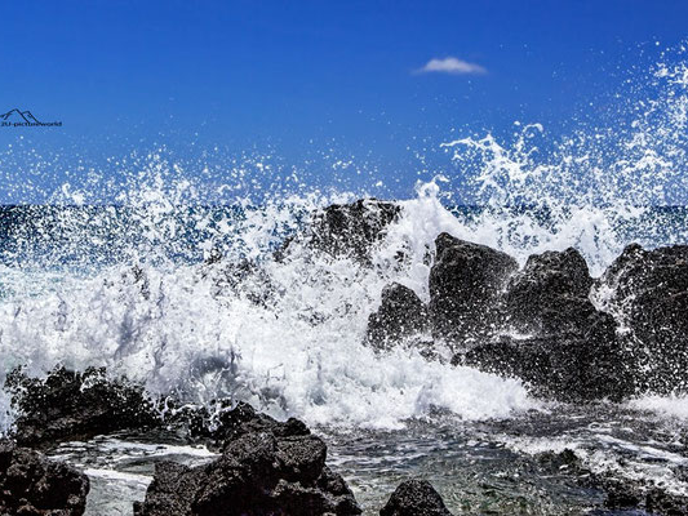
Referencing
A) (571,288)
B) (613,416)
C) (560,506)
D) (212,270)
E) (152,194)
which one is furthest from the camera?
(152,194)

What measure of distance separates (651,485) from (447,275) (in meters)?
4.11

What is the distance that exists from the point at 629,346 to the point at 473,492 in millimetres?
3885

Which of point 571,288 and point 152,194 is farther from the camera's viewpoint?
point 152,194

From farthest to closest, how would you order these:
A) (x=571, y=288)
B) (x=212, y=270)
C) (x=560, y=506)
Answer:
(x=212, y=270) > (x=571, y=288) > (x=560, y=506)

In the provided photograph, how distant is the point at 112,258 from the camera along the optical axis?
26311mm

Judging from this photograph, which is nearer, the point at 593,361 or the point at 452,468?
the point at 452,468

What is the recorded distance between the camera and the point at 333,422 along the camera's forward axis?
6816mm

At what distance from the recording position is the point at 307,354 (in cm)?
800

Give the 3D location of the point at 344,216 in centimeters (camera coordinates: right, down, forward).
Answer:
(0, -51, 1095)

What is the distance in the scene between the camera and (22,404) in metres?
6.62

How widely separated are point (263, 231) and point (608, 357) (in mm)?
5367

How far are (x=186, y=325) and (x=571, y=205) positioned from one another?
5.67 metres

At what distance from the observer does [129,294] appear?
8.15 metres

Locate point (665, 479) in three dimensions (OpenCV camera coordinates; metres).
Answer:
(1.82, 1.25, 5.15)

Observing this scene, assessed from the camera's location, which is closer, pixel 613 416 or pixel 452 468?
pixel 452 468

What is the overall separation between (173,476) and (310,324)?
5.11 m

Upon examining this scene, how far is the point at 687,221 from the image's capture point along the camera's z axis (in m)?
58.9

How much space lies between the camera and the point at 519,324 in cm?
846

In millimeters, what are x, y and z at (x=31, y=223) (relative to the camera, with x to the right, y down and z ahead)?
(-16963, -1857, 49260)

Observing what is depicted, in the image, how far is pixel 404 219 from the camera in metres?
10.7

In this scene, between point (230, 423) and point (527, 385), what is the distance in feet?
9.00

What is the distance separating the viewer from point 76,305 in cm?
807
